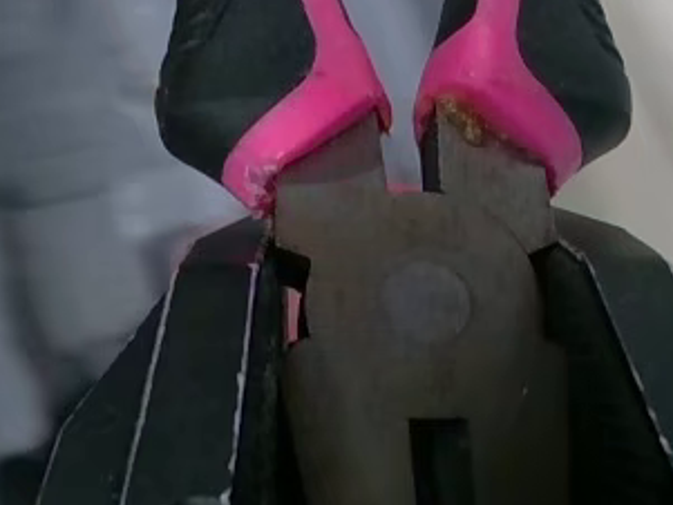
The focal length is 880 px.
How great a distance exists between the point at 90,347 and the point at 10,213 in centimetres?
3.7

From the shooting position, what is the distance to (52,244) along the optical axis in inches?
7.84

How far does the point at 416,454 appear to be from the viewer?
2.75 inches

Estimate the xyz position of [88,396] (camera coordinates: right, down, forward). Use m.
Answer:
(-0.018, 0.010, 0.064)

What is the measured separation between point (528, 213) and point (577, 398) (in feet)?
0.054

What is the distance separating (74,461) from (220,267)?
0.020m

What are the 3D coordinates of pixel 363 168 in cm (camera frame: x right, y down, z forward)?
(0.2, -0.7, 7.7)

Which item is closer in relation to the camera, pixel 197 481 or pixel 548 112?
pixel 197 481

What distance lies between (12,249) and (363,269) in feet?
0.471

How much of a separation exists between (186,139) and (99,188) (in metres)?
0.133

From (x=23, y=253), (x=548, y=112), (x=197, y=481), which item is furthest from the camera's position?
(x=23, y=253)

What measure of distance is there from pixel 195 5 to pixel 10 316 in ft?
0.420

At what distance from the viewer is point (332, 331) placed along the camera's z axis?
0.072 meters

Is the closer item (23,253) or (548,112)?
(548,112)

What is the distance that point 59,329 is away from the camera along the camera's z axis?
19.4 cm

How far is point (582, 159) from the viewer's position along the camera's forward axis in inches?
3.31

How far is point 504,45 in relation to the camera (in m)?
0.080

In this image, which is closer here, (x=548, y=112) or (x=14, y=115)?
(x=548, y=112)

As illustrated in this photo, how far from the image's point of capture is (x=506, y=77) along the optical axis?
0.078 m

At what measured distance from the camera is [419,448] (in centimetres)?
7.0

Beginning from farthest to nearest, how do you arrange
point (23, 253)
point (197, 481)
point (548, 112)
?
1. point (23, 253)
2. point (548, 112)
3. point (197, 481)

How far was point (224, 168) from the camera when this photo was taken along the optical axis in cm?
7.8

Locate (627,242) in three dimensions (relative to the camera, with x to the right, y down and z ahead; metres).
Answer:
(0.025, -0.001, 0.077)
